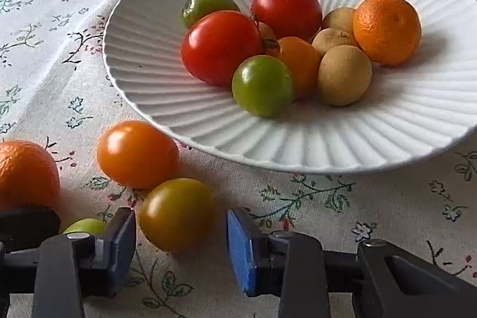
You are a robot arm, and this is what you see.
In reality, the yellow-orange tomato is 3.2 centimeters wide.
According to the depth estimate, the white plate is 14.7 centimeters from the camera.
